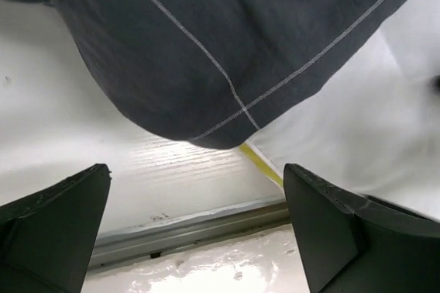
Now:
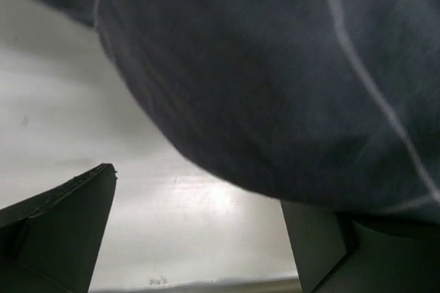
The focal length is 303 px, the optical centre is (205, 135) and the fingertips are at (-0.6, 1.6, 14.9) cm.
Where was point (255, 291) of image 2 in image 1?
[252, 219]
